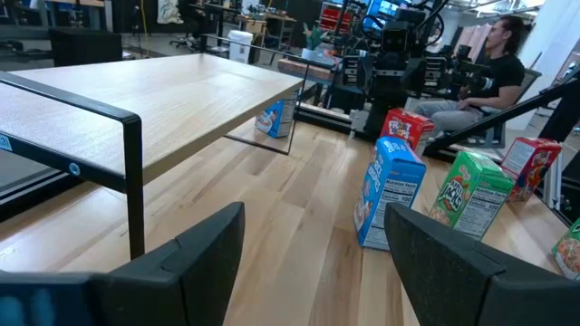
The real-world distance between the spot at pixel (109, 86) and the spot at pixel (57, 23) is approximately 3.806 m.
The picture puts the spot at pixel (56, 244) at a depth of 0.285 m.
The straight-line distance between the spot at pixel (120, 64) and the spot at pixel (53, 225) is 0.196 m.
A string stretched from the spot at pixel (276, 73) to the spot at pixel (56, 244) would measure 0.377 m.
